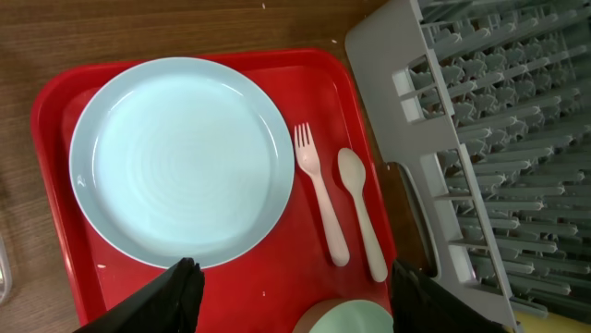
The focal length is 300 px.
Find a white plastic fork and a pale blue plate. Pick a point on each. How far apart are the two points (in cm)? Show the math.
White plastic fork: pixel (307, 155), depth ≈ 32.0 cm
Pale blue plate: pixel (181, 151), depth ≈ 27.3 cm
Offset in the image plane ≈ 11.6 cm
Depth offset = 32.0 - 27.3 = 4.7 cm
Distance = √(offset in the image plane² + depth offset²) = √(11.6² + 4.7²) = 12.5 cm
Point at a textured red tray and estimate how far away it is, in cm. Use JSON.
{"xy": [263, 288], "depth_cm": 29.2}
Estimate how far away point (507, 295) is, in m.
0.288
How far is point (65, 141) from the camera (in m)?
0.241
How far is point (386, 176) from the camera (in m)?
0.370
